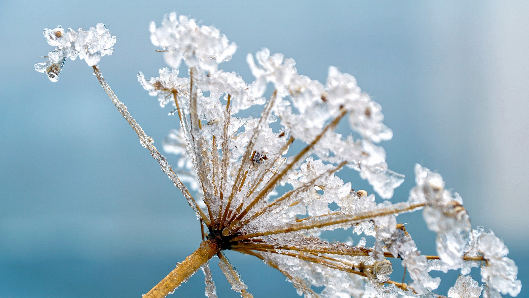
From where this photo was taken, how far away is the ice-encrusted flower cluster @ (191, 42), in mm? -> 41 millimeters
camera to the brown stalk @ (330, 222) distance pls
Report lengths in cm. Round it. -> 5 centimeters
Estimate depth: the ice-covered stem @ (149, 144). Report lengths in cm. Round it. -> 5 centimeters
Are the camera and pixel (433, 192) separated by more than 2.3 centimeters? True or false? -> true
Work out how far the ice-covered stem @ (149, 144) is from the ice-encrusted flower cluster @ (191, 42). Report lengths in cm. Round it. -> 2 centimeters
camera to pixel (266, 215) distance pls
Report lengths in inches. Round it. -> 2 inches
